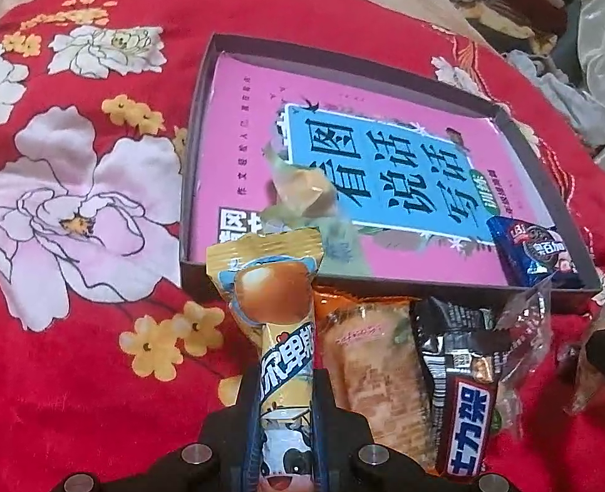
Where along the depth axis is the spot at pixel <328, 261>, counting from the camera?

About 195 mm.

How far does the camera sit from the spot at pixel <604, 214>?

About 349 mm.

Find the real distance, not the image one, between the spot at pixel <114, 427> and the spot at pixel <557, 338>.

About 278 mm.

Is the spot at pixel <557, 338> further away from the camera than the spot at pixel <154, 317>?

Yep.

